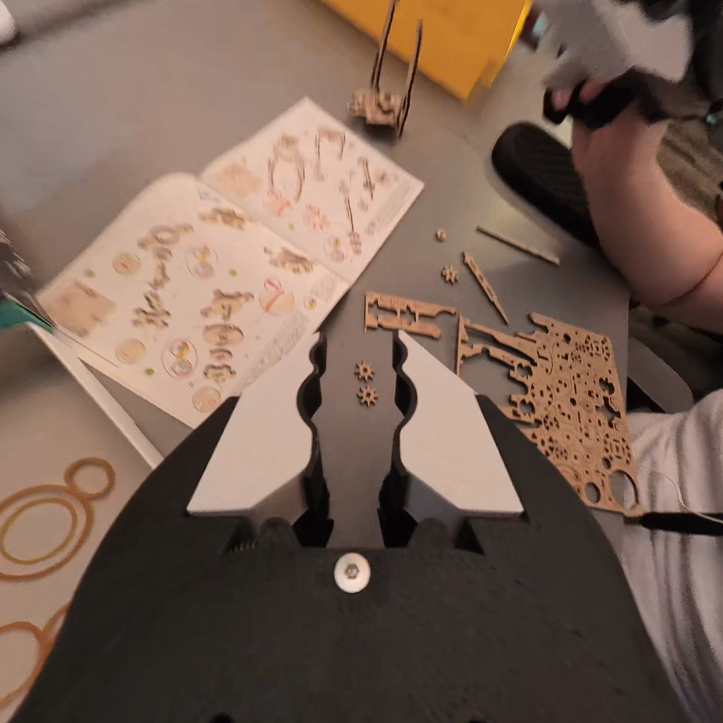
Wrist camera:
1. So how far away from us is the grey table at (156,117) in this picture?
9 inches.
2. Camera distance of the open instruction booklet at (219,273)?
8 inches.
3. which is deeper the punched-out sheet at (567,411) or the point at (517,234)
The point at (517,234).
